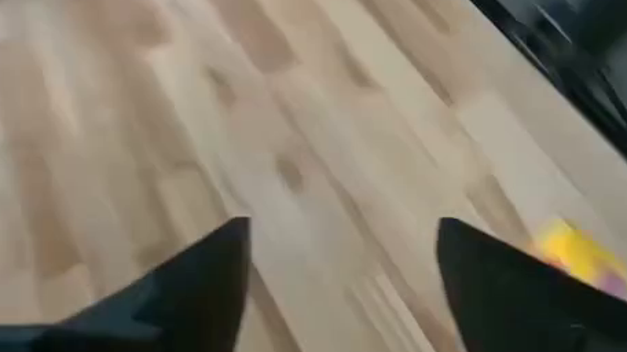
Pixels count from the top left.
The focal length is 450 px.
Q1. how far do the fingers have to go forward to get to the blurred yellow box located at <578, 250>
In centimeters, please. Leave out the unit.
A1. 11.0

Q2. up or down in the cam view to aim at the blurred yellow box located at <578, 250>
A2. down

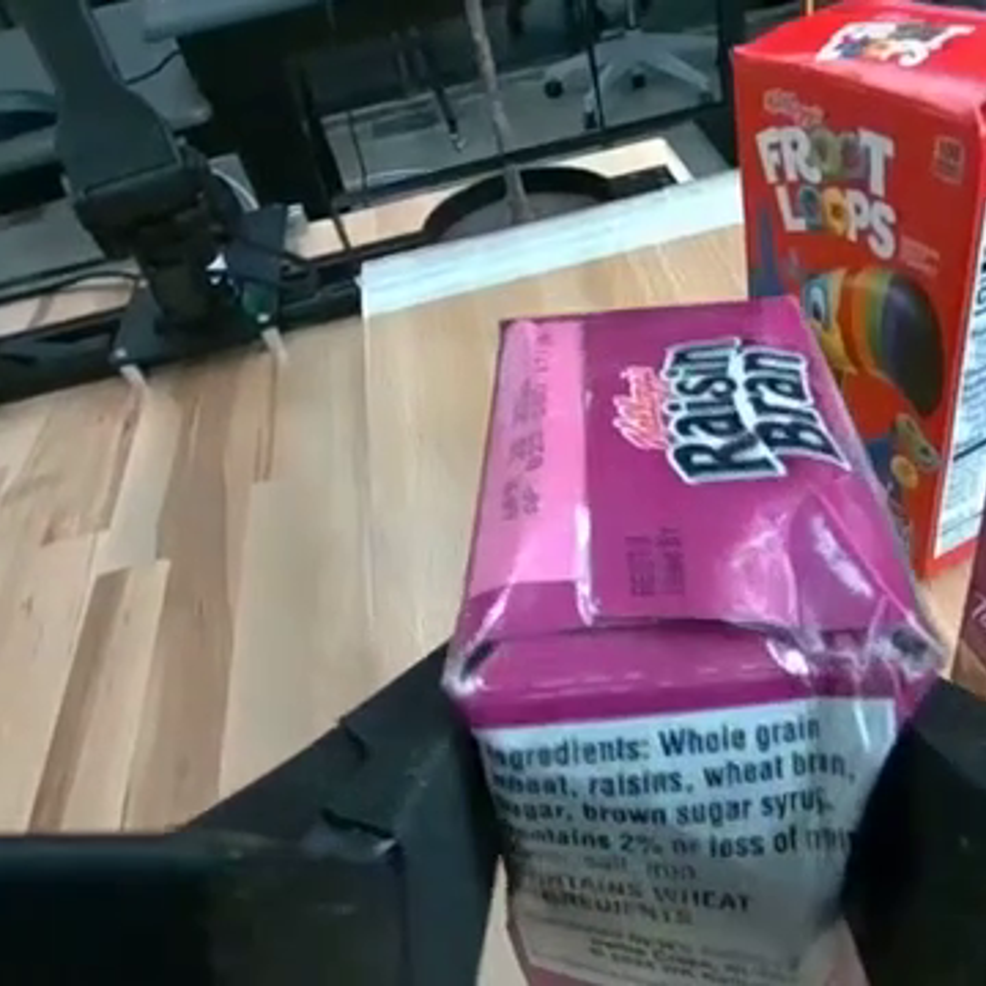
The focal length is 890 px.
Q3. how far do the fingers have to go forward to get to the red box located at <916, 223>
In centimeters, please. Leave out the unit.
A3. 8.8

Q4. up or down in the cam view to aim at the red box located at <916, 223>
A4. up

